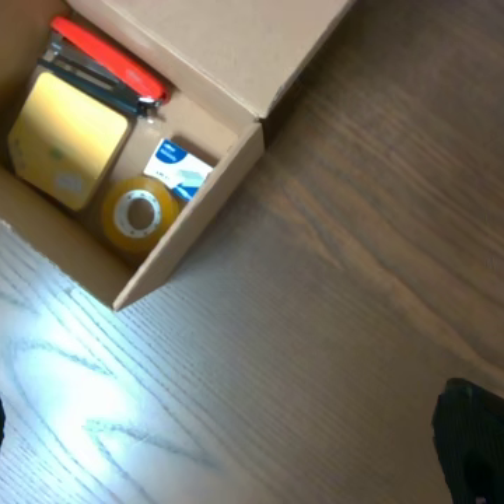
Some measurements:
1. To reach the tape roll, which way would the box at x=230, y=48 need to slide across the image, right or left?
left
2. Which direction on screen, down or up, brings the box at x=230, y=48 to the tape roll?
down
